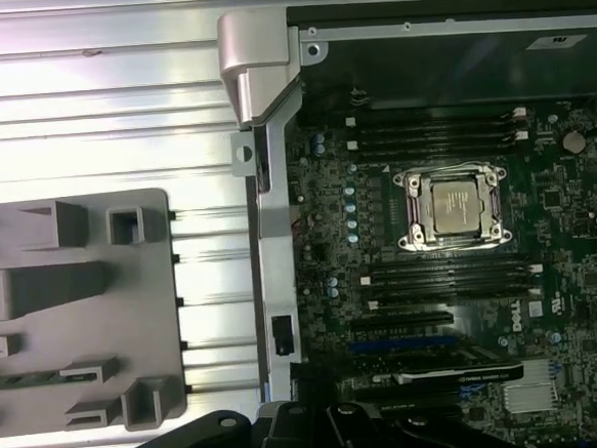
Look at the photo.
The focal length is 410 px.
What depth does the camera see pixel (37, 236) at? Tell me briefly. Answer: Relative to the camera, pixel (37, 236) sits at a depth of 35.5 cm.
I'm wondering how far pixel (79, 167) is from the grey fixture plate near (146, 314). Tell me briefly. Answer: The grey fixture plate near (146, 314) and pixel (79, 167) sit about 14.9 cm from each other.
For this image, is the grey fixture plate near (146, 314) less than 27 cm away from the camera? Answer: No
